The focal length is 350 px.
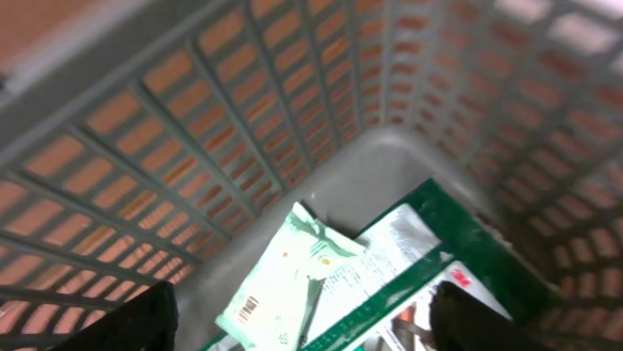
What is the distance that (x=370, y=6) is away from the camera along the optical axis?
0.24 metres

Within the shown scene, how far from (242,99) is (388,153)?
0.19 m

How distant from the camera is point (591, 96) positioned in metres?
0.20

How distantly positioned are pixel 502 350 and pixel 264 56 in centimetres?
19.4

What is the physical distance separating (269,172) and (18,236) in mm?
177

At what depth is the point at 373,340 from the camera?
288 millimetres

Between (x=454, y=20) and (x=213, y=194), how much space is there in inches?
8.50

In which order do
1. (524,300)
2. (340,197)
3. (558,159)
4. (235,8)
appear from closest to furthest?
(235,8) < (558,159) < (524,300) < (340,197)

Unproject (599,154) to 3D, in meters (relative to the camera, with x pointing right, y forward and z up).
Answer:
(0.177, 0.215, 0.013)

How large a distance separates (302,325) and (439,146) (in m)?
0.21

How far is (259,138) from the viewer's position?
26.5 cm

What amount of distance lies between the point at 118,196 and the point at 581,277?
33.6 cm

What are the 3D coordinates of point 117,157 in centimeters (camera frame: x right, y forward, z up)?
(-11.0, 19.2, 1.0)

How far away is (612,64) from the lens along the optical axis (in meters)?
0.18

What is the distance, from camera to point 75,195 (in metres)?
0.19

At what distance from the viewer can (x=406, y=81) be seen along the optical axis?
0.31m

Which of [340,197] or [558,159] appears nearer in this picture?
[558,159]

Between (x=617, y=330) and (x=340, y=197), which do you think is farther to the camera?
(x=340, y=197)

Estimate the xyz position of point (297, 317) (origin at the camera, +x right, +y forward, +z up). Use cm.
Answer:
(-1.2, 30.3, -12.5)

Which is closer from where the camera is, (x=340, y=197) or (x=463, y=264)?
(x=463, y=264)

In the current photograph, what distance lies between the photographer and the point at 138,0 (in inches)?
5.98

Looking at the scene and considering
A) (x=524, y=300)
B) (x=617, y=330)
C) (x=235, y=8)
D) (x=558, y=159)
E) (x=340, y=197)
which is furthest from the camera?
(x=340, y=197)

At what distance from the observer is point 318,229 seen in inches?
12.72
